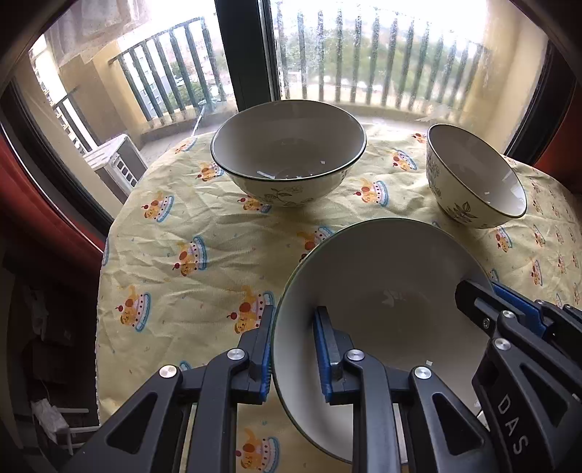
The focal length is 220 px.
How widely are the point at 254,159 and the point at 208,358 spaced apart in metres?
0.178

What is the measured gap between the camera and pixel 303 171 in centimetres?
20.5

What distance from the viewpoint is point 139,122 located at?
5.057 feet

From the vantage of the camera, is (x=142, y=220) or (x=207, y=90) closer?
(x=142, y=220)

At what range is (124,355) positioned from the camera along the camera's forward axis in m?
0.144

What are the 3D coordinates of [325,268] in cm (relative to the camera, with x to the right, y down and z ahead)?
(1.6, 0.7, 11.2)

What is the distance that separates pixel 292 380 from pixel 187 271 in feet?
0.466

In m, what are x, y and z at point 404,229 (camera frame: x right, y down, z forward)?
(0.062, -0.014, 0.113)

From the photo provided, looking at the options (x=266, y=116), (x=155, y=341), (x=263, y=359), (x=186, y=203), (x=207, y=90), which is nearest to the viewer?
(x=263, y=359)

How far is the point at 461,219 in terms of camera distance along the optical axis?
16.5 centimetres

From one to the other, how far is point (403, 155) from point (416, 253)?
0.193 m

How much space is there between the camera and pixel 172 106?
155.0cm

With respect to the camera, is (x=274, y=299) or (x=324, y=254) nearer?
(x=324, y=254)

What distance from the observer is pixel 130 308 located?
0.164 metres

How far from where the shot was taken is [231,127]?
17.9cm

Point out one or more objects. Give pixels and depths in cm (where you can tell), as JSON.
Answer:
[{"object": "yellow cloth", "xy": [189, 233], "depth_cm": 20.3}, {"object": "big window", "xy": [364, 55]}, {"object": "wide cream bowl", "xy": [382, 277], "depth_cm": 12.5}]

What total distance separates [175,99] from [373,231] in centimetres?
228.2

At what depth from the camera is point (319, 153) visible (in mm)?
201
